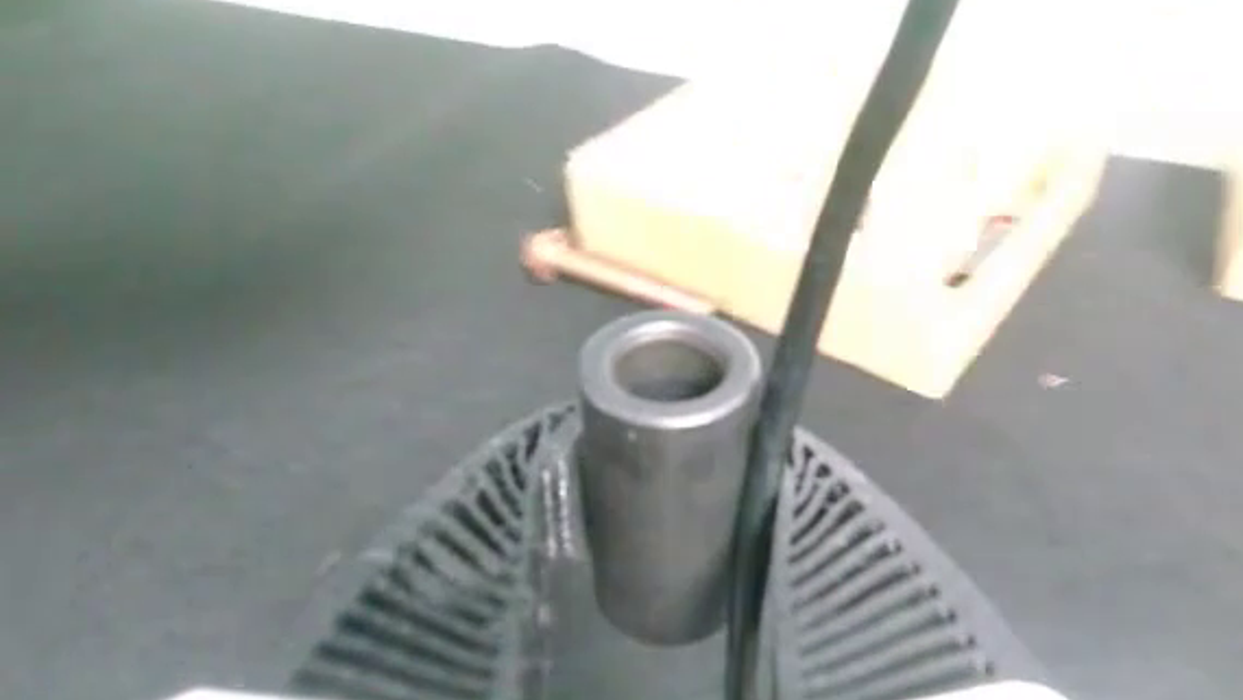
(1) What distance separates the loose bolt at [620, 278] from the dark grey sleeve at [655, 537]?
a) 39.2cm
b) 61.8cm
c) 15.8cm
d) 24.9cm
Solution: d) 24.9cm
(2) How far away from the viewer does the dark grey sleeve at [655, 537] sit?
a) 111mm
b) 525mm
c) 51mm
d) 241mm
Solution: a) 111mm
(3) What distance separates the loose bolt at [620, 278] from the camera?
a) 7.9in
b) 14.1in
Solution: b) 14.1in
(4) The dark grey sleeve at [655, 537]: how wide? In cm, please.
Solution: 1.9cm
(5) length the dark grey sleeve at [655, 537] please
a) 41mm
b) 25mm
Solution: a) 41mm
